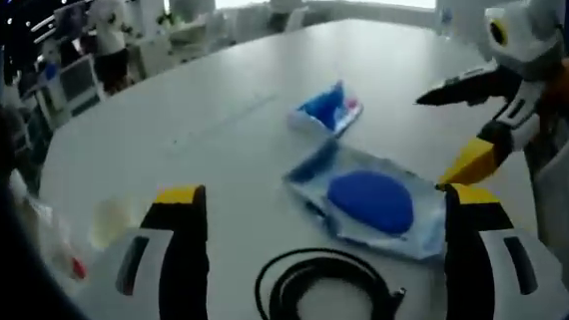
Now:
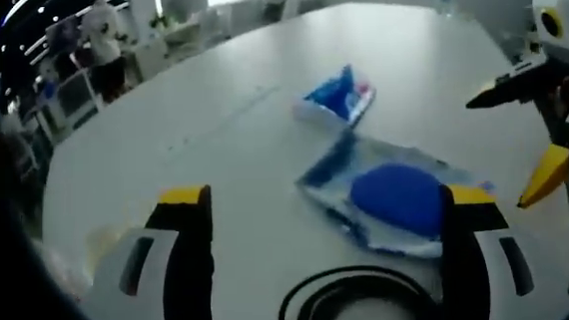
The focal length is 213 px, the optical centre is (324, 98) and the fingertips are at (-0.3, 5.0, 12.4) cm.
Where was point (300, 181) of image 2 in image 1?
[287, 177]
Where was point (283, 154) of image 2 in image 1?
[273, 155]
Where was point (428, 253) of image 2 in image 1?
[389, 247]
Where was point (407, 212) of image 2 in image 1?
[374, 211]
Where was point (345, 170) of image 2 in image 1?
[327, 171]
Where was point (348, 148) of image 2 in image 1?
[330, 154]
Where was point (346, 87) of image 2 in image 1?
[336, 101]
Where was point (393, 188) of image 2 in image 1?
[365, 190]
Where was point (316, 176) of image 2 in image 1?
[300, 174]
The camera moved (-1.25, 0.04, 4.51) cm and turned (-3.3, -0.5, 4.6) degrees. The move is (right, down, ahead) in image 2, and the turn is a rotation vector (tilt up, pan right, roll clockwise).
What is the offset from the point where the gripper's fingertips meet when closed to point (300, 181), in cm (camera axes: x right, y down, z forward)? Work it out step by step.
Same point in image 1: (287, 177)
Lens distortion: small
Without the rotation = (287, 177) rotated by (3.3, 0.5, -4.6) degrees = (295, 166)
Shift in y = 166 - 181 = -15 px
Pixels from centre = 166 - 98 = 68 px
Depth = (focal length * move down - pixels from centre * move ahead) / shift = (213 * 0.04 - 68 * 4.51) / (-15) = (8.52 - 306.68) / (-15) = -298.16 / (-15) = 19.9 cm
Right of the camera: about -2.4 cm
Down from the camera: about 8.3 cm
Offset = (right, down, depth) - fingertips = (-2.4, 8.3, 19.9) - (-0.3, 5.0, 12.4) = (-2.1, 3.3, 7.5) cm
Between the fingers? no
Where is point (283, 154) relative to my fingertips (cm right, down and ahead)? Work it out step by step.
Same point in image 1: (273, 155)
Lens distortion: small
Without the rotation = (273, 155) rotated by (3.3, 0.5, -4.6) degrees = (280, 146)
Shift in y = 146 - 154 = -8 px, too small to triangulate
Depth by eye: about 27.1 cm
Right of the camera: about -5.6 cm
Down from the camera: about 7.4 cm
Offset = (right, down, depth) - fingertips = (-5.6, 7.4, 27.1) - (-0.3, 5.0, 12.4) = (-5.3, 2.4, 14.7) cm
Between the fingers? no
